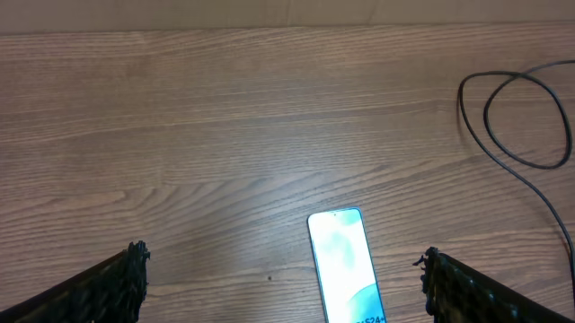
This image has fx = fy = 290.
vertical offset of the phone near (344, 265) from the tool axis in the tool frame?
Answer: 0.217m down
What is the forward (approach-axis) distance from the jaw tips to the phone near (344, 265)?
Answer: 0.213m
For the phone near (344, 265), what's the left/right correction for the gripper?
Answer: 0.074m right
